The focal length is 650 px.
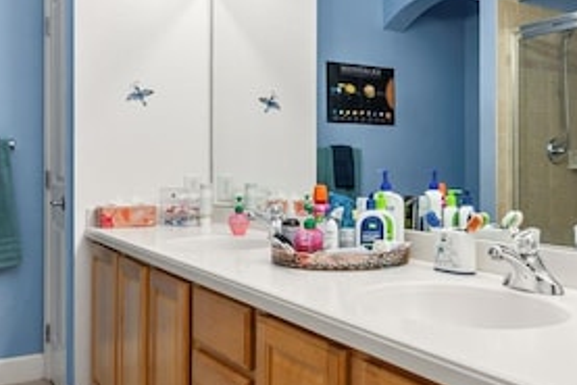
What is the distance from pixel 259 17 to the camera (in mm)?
2624

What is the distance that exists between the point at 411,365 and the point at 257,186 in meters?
1.78

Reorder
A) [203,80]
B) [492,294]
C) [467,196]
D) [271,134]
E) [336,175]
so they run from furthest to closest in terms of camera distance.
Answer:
1. [203,80]
2. [271,134]
3. [336,175]
4. [467,196]
5. [492,294]

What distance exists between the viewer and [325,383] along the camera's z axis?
113 centimetres

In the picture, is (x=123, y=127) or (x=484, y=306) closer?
(x=484, y=306)

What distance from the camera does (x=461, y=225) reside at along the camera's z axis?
5.32 ft

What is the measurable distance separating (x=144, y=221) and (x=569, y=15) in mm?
1995

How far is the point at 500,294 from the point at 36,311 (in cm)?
274

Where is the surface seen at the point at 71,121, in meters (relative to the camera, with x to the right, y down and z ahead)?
(-0.90, -0.30, 2.82)

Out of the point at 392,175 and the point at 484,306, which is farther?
the point at 392,175

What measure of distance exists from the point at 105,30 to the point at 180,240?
3.52 ft

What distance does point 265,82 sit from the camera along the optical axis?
2.56m

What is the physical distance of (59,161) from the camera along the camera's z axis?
3106 mm

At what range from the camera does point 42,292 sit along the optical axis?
11.3 feet

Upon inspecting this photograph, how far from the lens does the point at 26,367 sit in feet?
11.1

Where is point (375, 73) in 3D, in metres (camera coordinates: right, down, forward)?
(0.27, -0.36, 1.94)

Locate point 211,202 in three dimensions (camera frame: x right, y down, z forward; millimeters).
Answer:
(-340, 45, 3020)

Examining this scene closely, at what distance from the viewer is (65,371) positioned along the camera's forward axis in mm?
2982

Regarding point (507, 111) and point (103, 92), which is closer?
point (507, 111)

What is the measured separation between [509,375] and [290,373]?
56 centimetres

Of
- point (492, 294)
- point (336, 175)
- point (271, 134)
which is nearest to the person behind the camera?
point (492, 294)

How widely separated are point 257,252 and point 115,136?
3.73ft

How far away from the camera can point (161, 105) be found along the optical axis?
2.98 meters
